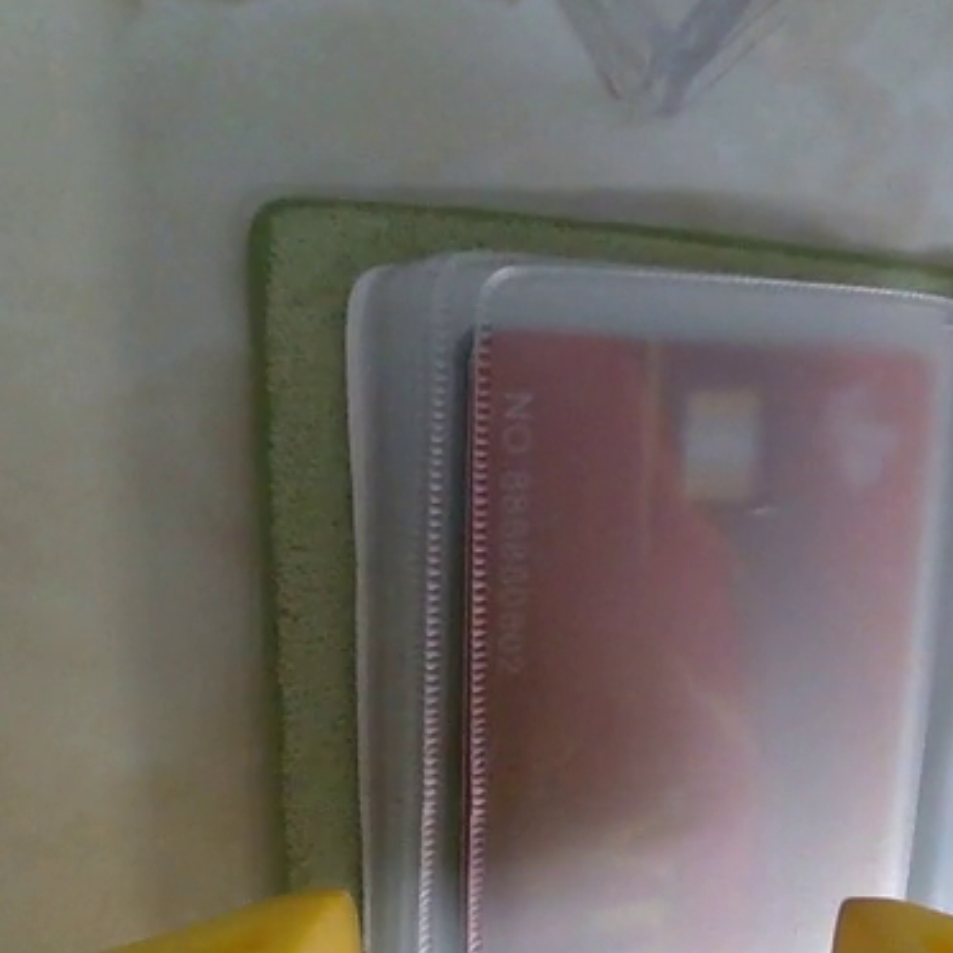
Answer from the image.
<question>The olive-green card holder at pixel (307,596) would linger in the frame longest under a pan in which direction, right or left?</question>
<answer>left</answer>
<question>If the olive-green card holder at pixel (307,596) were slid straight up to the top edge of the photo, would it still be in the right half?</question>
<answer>no</answer>
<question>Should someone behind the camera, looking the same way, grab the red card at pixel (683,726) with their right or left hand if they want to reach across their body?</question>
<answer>left</answer>
